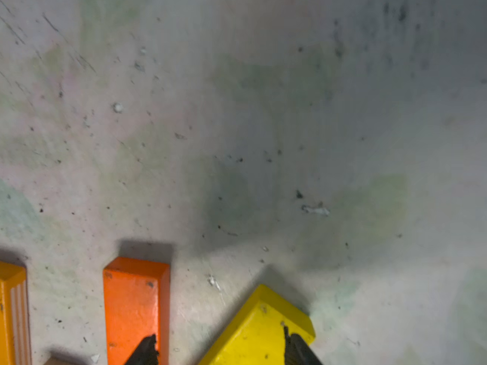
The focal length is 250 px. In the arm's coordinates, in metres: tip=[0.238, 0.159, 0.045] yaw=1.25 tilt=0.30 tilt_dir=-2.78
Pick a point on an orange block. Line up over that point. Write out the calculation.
Orange block: pixel (134, 303)
Spot straight below the gripper: (228, 294)
Error right in the picture ≈ -0.043 m
Error up in the picture ≈ -0.002 m
Picture right, in the arm's axes = (cos(yaw), sin(yaw)) = (cos(1.25), sin(1.25)) = (0.315, 0.949)
Picture up, in the arm's axes = (-sin(yaw), cos(yaw)) = (-0.949, 0.315)
Move = error right × picture right + error up × picture up = -0.043 × (0.315, 0.949) + (-0.002) × (-0.949, 0.315) = (-0.012, -0.041) m
Target = tip + move = (0.238, 0.159) + (-0.012, -0.041) = (0.226, 0.118) m
Distance to move = √((-0.012)² + (-0.041)²) = 0.043 m
Lined up already (within 0.02 m)? 0.043 ≥ 0.02, so no
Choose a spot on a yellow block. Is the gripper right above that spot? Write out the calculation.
Yellow block: pixel (242, 358)
Spot straight below the gripper: (228, 294)
Error right in the picture ≈ 0.009 m
Error up in the picture ≈ -0.022 m
Picture right, in the arm's axes = (cos(yaw), sin(yaw)) = (cos(1.25), sin(1.25)) = (0.315, 0.949)
Picture up, in the arm's axes = (-sin(yaw), cos(yaw)) = (-0.949, 0.315)
Move = error right × picture right + error up × picture up = 0.009 × (0.315, 0.949) + (-0.022) × (-0.949, 0.315) = (0.024, 0.002) m
Target = tip + move = (0.238, 0.159) + (0.024, 0.002) = (0.262, 0.161) m
Distance to move = √(0.024² + 0.002²) = 0.024 m
Lined up (within 0.02 m)? 0.024 ≥ 0.02, so no
